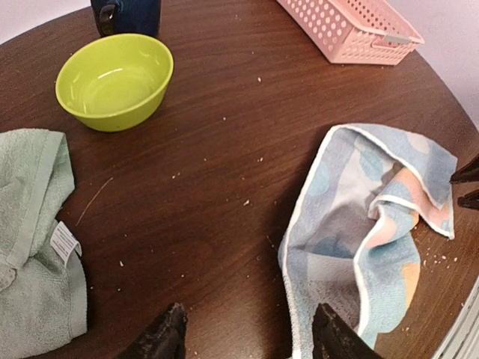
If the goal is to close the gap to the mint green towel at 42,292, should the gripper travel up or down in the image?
Down
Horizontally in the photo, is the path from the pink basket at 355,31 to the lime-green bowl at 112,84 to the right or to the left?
Left
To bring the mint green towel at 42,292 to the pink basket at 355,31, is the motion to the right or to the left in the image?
Right
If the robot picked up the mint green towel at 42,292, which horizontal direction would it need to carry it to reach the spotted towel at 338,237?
Right
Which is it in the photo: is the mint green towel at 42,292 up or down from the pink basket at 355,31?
Down
